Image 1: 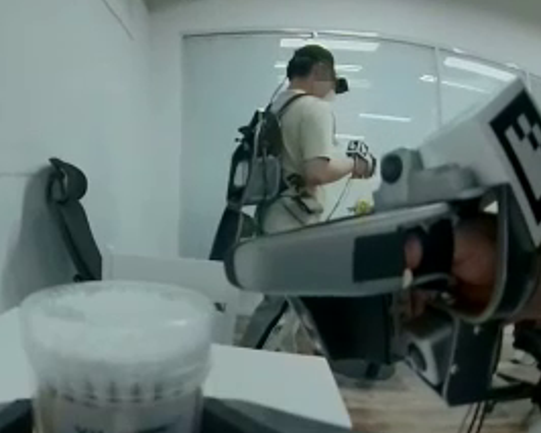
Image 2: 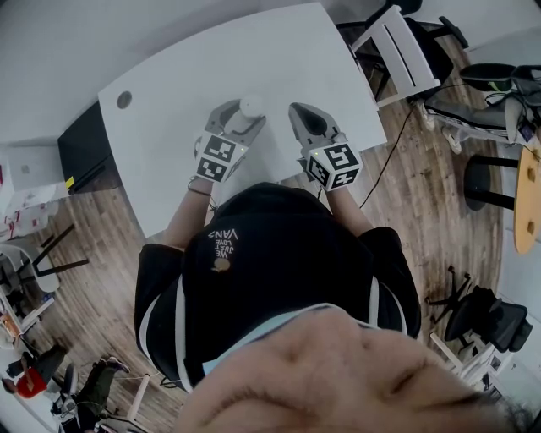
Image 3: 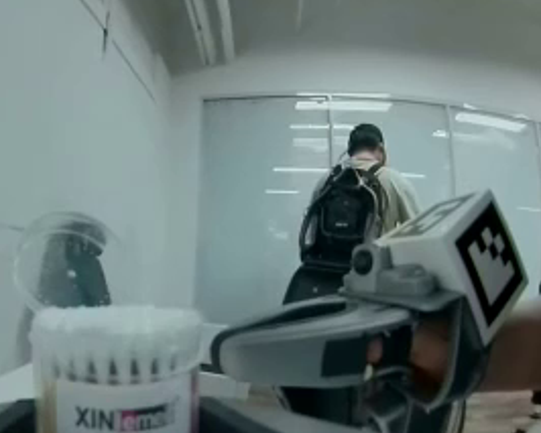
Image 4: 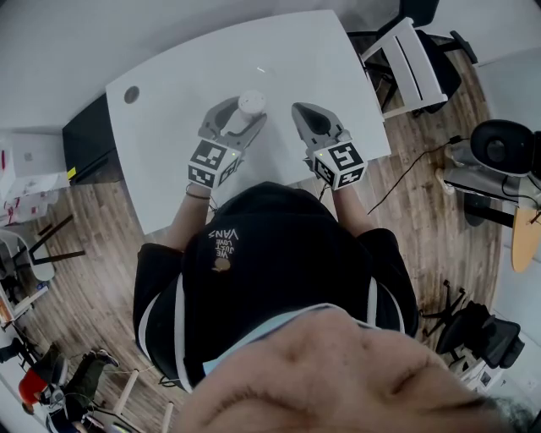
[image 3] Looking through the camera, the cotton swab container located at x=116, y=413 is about 0.06 m away.
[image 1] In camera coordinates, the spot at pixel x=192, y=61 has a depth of 2.51 m.
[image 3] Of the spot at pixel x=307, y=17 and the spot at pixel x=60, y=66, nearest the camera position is the spot at pixel x=60, y=66.
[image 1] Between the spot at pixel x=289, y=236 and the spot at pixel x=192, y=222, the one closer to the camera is the spot at pixel x=289, y=236.
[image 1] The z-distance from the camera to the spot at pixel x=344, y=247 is 0.14 m.
